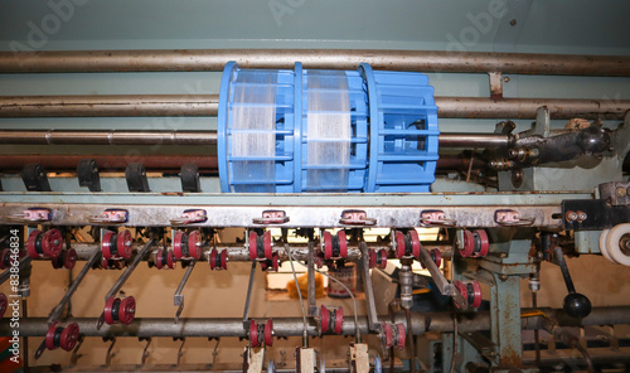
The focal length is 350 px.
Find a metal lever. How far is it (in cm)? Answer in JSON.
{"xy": [125, 277], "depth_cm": 47.6}
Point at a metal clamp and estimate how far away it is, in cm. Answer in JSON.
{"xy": [33, 216], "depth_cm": 48.4}
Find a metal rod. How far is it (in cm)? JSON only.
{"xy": [73, 286], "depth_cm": 48.0}
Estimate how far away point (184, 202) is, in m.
0.499
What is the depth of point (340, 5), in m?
0.711
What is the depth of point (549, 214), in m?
0.505
